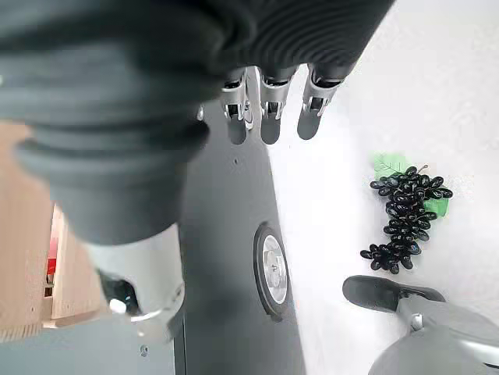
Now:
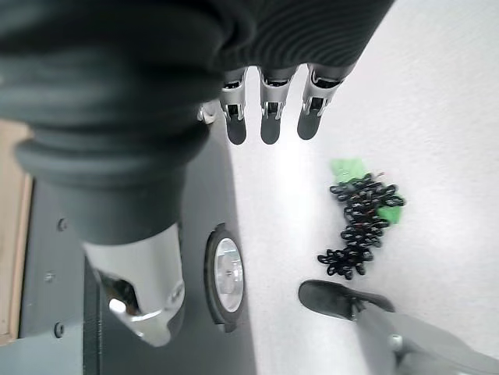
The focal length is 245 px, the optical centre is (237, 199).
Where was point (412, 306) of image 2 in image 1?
[464, 300]
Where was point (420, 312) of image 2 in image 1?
[473, 306]
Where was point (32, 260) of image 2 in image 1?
hidden
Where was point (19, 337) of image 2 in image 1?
hidden
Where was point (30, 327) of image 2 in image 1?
hidden
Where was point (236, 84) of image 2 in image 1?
on the gripper
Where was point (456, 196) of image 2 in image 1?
out of view
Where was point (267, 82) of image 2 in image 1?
on the gripper
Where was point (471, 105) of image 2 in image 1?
out of view
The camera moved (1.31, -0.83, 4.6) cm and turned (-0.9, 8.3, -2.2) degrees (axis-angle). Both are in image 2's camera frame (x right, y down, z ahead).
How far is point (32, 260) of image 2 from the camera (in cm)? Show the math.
Match in image 1: hidden, so can't triangulate
Depth ≈ 21.8 cm
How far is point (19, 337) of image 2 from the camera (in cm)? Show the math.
Match in image 1: hidden, so can't triangulate
Depth ≈ 20.5 cm
